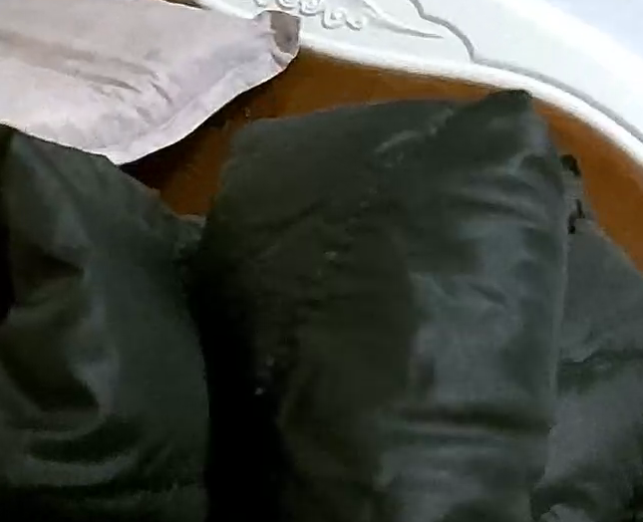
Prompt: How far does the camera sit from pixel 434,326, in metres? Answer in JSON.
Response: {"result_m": 0.069}

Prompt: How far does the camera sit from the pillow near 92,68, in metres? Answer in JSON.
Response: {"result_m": 0.613}

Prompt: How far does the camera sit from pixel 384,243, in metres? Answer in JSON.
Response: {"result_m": 0.075}

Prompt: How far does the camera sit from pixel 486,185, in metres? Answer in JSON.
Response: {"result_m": 0.080}

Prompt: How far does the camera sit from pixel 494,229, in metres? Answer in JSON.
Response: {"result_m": 0.078}

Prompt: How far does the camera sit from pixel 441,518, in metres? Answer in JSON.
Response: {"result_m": 0.062}

